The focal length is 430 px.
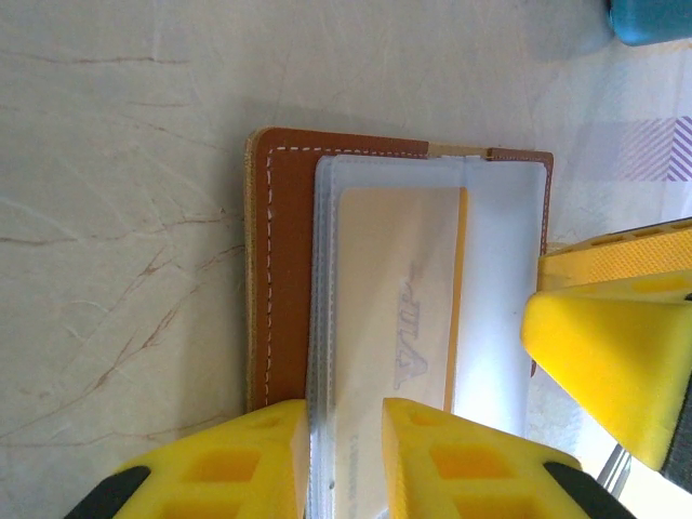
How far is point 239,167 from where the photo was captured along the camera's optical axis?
0.259 ft

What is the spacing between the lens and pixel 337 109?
3.76 inches

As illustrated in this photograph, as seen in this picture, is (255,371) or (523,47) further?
(523,47)

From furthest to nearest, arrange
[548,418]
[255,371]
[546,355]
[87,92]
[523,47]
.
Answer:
[548,418], [523,47], [546,355], [255,371], [87,92]

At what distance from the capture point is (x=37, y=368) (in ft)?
0.194

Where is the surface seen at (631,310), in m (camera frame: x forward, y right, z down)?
(0.084, 0.059, 0.010)

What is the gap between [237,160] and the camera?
0.078 meters

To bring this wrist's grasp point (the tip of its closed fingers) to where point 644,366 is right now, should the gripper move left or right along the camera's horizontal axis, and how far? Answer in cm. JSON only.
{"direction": "right", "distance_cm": 6.0}

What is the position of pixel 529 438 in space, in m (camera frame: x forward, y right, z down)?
(0.236, 0.106, 0.099)

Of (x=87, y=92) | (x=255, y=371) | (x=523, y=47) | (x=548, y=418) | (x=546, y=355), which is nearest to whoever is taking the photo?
(x=87, y=92)

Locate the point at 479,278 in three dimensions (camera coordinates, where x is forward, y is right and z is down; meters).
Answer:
(0.133, 0.044, 0.005)

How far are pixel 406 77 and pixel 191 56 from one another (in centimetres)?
6.2

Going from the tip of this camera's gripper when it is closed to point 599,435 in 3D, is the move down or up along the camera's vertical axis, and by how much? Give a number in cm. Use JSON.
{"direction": "down", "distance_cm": 13.2}

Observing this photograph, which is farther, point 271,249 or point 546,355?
point 546,355

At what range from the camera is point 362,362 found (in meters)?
0.098

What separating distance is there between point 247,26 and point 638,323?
9.4cm

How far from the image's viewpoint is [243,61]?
0.077m

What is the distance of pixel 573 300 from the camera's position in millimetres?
96

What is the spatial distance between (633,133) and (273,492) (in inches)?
15.92

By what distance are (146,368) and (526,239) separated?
129 millimetres

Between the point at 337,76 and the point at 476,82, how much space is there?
68 millimetres

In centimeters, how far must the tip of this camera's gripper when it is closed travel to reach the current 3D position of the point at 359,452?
1.4

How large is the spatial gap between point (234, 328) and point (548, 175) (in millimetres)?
161

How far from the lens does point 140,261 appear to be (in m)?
0.068

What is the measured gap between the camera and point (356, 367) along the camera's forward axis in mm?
96

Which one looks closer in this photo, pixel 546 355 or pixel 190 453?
pixel 190 453

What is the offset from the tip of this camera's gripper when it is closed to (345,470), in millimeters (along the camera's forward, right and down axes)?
(6, 1, 14)
